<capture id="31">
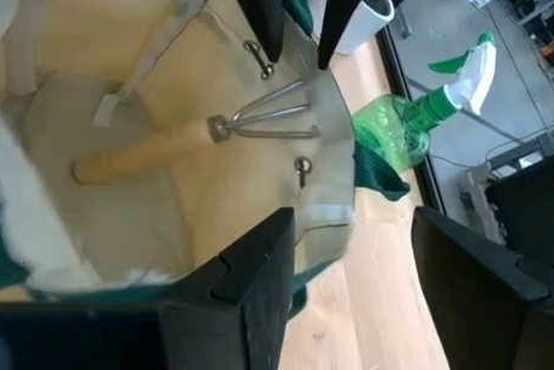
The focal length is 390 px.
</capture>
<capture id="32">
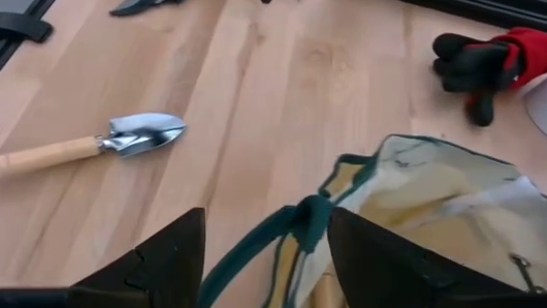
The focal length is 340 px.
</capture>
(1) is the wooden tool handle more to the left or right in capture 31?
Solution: left
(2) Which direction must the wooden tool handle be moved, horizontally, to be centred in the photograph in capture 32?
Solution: right
